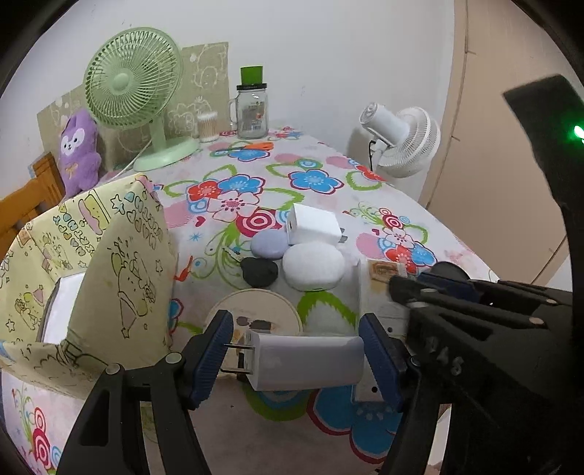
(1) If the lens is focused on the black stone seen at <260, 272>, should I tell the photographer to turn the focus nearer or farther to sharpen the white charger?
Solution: Nearer.
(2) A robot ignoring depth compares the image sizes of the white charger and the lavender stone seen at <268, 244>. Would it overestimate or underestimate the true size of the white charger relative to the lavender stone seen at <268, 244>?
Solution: Overestimate.
